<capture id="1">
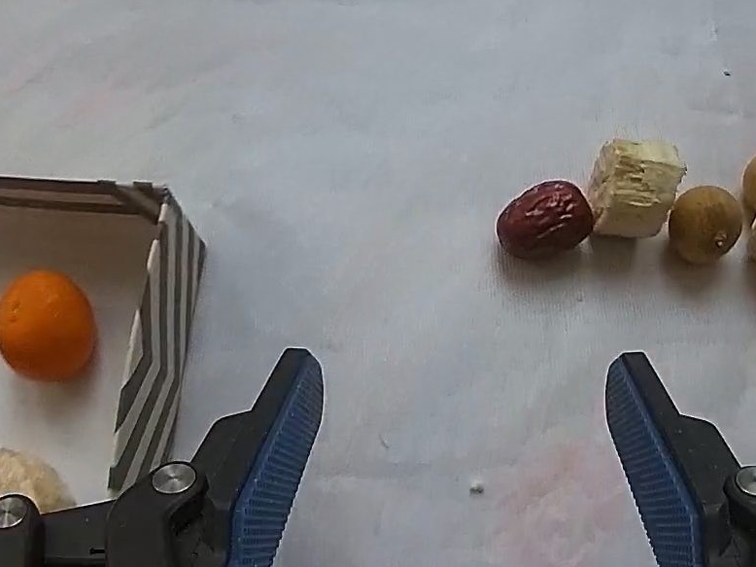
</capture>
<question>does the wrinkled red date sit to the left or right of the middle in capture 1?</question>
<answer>right</answer>
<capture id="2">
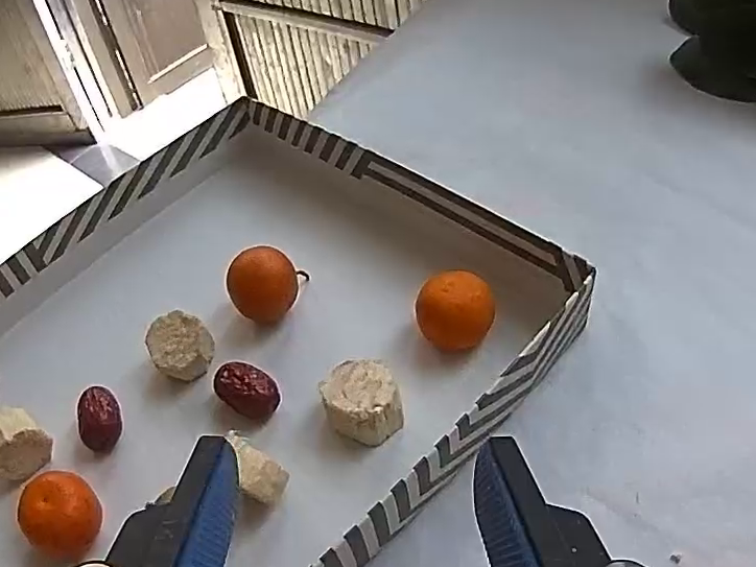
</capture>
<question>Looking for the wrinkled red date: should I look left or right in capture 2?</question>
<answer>left</answer>
